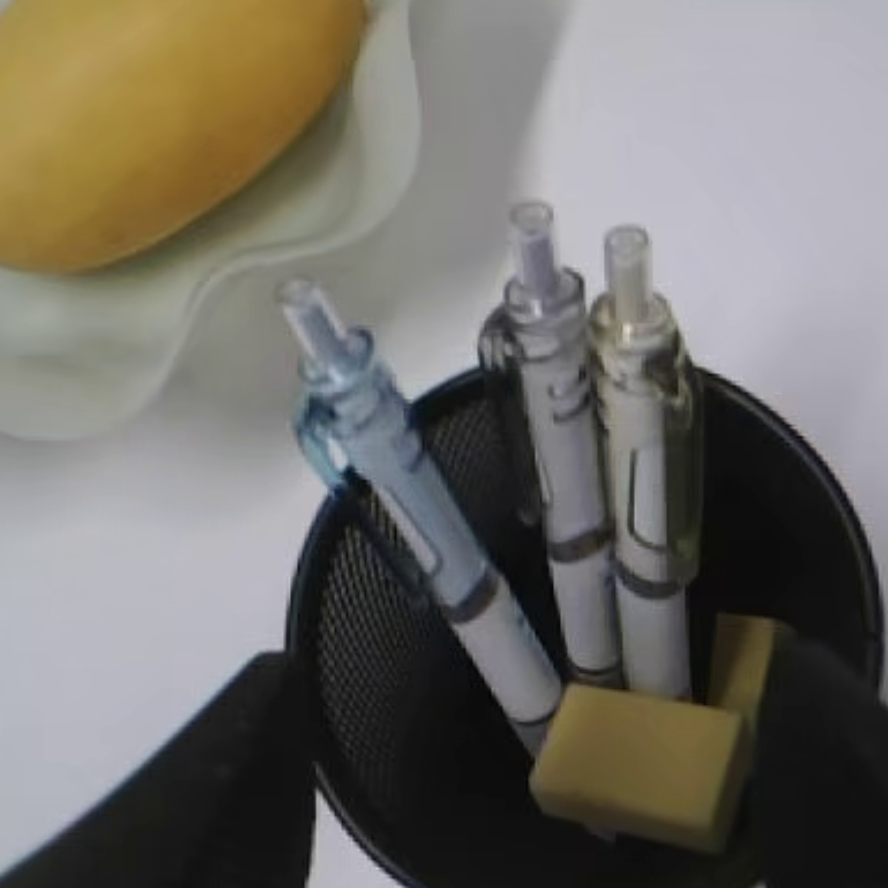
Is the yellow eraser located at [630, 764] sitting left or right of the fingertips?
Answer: Right for the yellow eraser located at [630, 764].
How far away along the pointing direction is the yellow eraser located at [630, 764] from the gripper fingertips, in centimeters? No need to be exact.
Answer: 3 cm along the approach axis.
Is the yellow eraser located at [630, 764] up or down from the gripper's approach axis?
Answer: It's down in the gripper's frame.
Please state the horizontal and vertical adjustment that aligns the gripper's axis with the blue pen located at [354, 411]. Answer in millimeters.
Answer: Go 22 mm left and 24 mm up.
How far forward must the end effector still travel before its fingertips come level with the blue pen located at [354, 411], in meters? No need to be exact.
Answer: 0.03 m forward.
